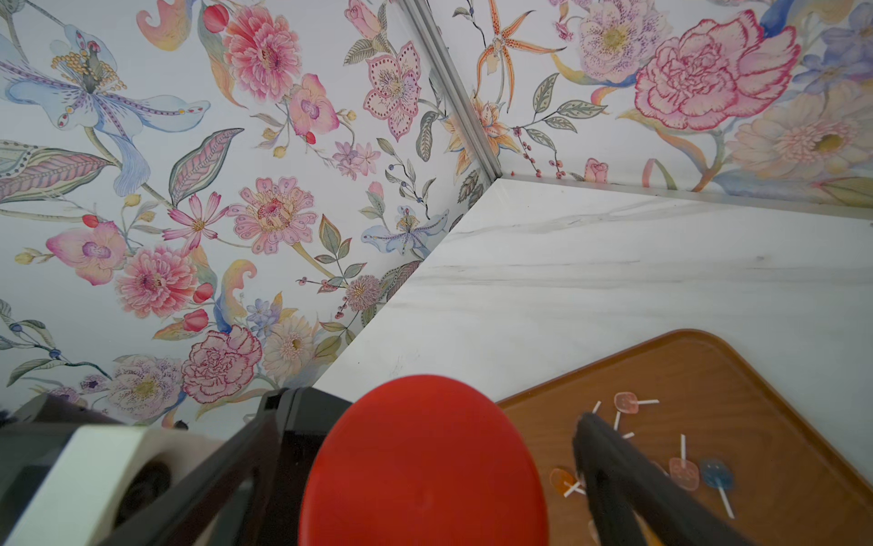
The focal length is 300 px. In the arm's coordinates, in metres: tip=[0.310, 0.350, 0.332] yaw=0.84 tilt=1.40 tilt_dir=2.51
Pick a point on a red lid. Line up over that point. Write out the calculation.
Red lid: pixel (425, 473)
Where the gripper would land: (428, 435)
Offset right in the picture ~ 0.005 m
Offset up in the picture ~ -0.013 m
Picture right, in the arm's axes = (cos(yaw), sin(yaw)) = (cos(0.84), sin(0.84)) = (0.667, 0.745)
Picture up, in the arm's axes = (-sin(yaw), cos(yaw)) = (-0.745, 0.667)
Move = offset right * picture right + offset up * picture up = 0.005 * (0.667, 0.745) + (-0.013) * (-0.745, 0.667) = (0.013, -0.005) m
Goal = tip + move = (0.310, 0.350) + (0.013, -0.005) = (0.323, 0.345) m
Length of the move = sqrt(0.013**2 + (-0.005)**2) = 0.014 m
Already lined up (within 0.02 m)? 0.014 < 0.02, so yes
